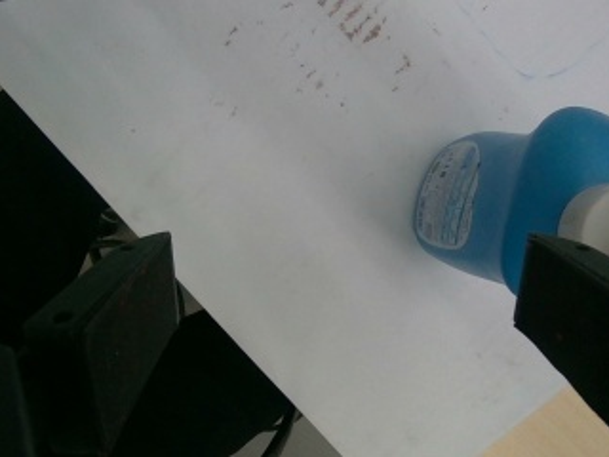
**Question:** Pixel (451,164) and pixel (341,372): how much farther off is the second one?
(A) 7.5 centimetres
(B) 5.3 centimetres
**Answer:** A

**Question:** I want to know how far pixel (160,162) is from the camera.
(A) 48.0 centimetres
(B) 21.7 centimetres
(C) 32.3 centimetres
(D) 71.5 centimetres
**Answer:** C

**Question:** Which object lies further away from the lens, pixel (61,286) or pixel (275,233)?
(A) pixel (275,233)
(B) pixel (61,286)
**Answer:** B

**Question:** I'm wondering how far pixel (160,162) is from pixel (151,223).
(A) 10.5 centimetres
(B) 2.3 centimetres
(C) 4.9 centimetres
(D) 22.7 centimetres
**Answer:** C

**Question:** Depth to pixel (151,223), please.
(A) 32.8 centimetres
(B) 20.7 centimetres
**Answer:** A

